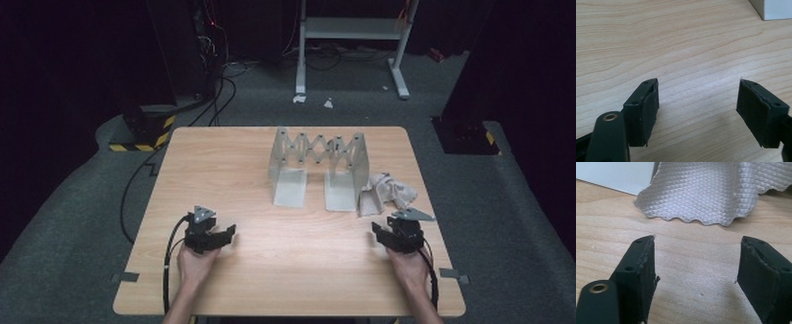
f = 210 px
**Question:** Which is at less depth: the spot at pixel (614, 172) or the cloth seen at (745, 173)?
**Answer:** cloth seen at (745, 173)

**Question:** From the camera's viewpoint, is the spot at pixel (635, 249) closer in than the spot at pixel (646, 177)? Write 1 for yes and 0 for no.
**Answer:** 1

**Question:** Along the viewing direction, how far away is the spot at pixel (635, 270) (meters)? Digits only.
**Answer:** 0.071

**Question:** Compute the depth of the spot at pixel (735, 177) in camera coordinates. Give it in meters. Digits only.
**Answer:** 0.138

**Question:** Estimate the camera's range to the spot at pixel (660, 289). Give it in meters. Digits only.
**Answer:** 0.120

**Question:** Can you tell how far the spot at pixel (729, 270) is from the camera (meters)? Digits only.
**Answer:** 0.125

